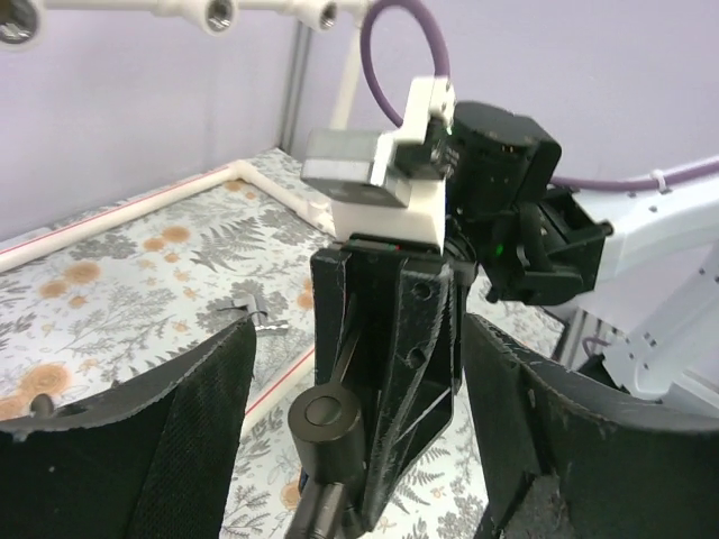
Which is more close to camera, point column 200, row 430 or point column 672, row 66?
Point column 200, row 430.
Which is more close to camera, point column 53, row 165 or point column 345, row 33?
Point column 53, row 165.
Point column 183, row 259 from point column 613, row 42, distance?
27.9 inches.
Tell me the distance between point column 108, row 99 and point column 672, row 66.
31.4 inches.
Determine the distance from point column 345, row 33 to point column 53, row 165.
21.8 inches.
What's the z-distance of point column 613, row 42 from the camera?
24.8 inches.
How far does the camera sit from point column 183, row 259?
26.1 inches.
